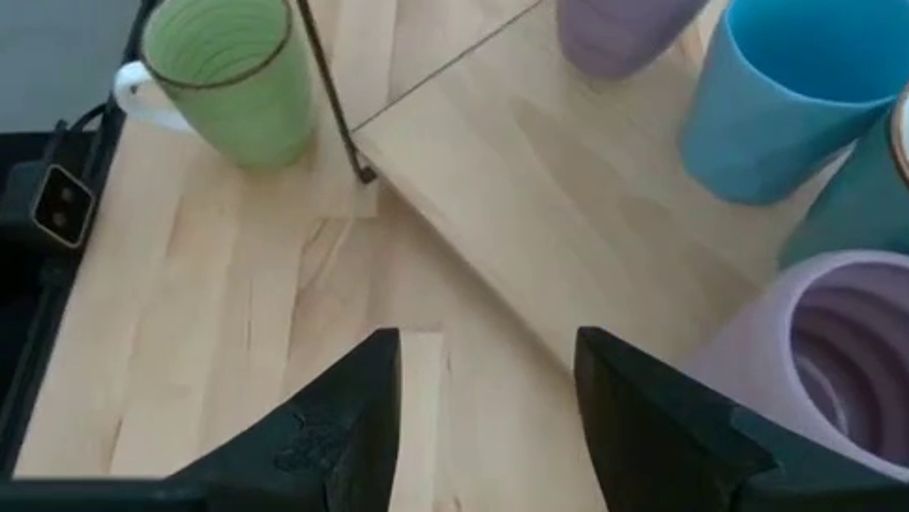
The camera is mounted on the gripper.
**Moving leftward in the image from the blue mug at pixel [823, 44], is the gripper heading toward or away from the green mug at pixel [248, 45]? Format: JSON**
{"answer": "toward"}

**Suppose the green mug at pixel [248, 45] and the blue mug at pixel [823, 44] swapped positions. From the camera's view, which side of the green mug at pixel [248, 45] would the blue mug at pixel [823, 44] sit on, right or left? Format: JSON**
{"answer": "left"}

